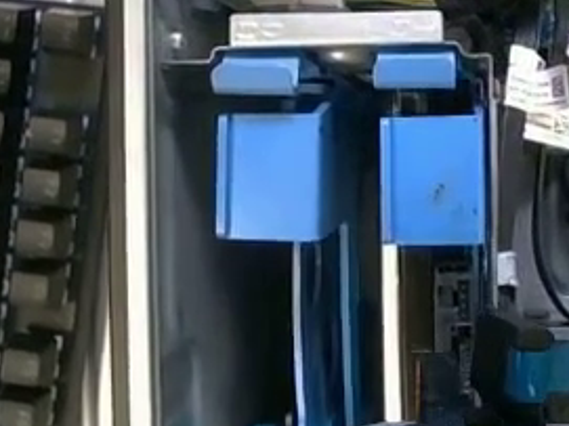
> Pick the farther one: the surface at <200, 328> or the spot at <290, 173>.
The surface at <200, 328>.
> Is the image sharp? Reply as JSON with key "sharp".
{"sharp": false}
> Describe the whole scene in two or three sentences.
Two bright blue blocks sit side by side in a dark metal bay, with smaller blue tabs above them and a silver piece at the top. A pale vertical strip runs down the left of the bay, beside a dark column of repeated blocky shapes. On the right are dark cables, a white label and a teal part.
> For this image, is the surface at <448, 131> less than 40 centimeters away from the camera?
Yes.
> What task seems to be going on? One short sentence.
It looks like work on parts inside an open equipment chassis.
